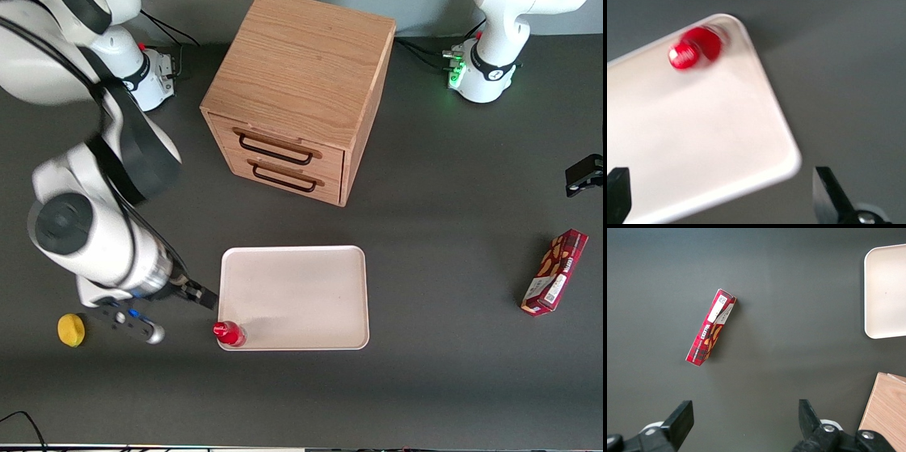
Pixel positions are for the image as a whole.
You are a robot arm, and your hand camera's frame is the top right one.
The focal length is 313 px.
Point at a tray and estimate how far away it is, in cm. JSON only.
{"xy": [678, 138], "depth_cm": 49.4}
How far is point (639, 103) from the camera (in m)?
0.492
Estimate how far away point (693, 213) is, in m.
0.509
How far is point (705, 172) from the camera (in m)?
0.498
